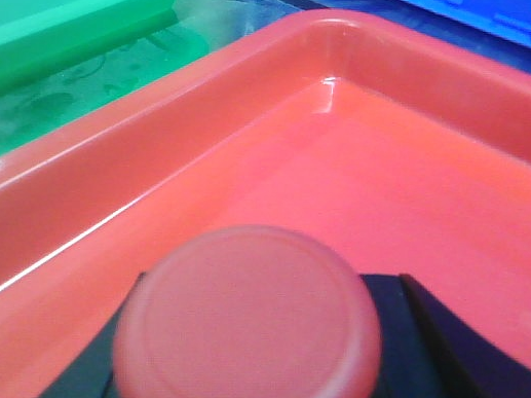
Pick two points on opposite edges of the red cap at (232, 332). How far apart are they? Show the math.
Actual size ≈ 3.7 cm
Endpoints: (116, 332), (380, 332)
Apparent size = 380 - 116 = 264 px
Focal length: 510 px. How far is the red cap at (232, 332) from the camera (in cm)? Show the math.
Depth = focal length × actual size / apparent size = 510 × 3.7 / 264 = 7.1 cm
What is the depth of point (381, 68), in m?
0.254
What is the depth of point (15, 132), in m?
0.229
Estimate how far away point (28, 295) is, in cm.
16.6
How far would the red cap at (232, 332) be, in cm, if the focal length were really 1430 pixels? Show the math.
Depth = focal length × actual size / apparent size = 1430 × 3.7 / 264 = 20.0 cm
